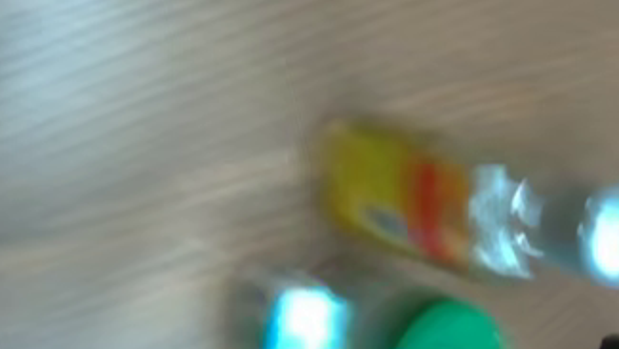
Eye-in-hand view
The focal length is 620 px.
<question>The point at (543, 210) — depth?</question>
<answer>Approx. 9.0 in</answer>
<question>Report the depth value at the point at (33, 283).</question>
<answer>Approx. 10.9 in</answer>
<question>I want to know how far the point at (511, 71) is from the camera.</question>
<answer>Approx. 15.5 in</answer>
<question>Could you estimate how far the point at (538, 212) is from the camera?</question>
<answer>Approx. 9.0 in</answer>
<question>What depth would a depth sensor at the camera report for the point at (208, 159)?</question>
<answer>Approx. 12.1 in</answer>
<question>Could you check if the point at (534, 145) is closer to the camera than 8.5 in? True or false?</question>
<answer>False</answer>
<question>What's the z-distance of the point at (124, 309) from the camera?</question>
<answer>Approx. 11.7 in</answer>
<question>How far is the point at (543, 210) away from the point at (534, 145)?</question>
<answer>Approx. 7.6 in</answer>
